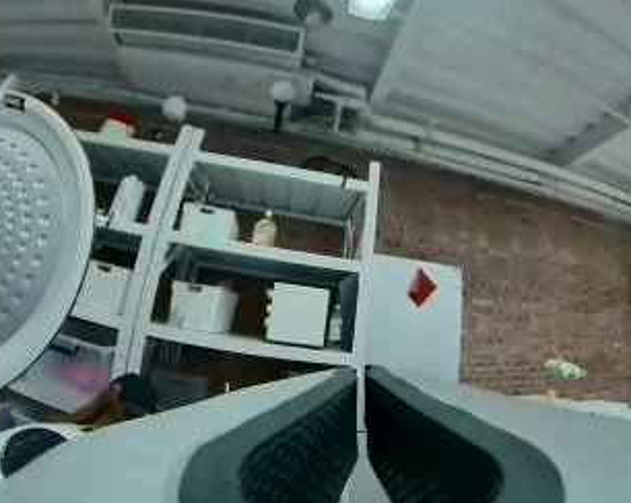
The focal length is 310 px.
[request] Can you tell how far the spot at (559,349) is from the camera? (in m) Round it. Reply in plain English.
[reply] The depth at the spot at (559,349) is 2.1 m.
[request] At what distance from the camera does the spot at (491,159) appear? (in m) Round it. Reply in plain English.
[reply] The camera sees the spot at (491,159) at a depth of 2.1 m.
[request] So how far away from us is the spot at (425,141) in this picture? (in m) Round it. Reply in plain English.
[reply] The picture puts the spot at (425,141) at a depth of 2.1 m.
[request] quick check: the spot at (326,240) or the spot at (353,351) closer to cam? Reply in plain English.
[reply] Comparing how far the spot at (326,240) and the spot at (353,351) are from the camera, the nearer is the spot at (353,351).
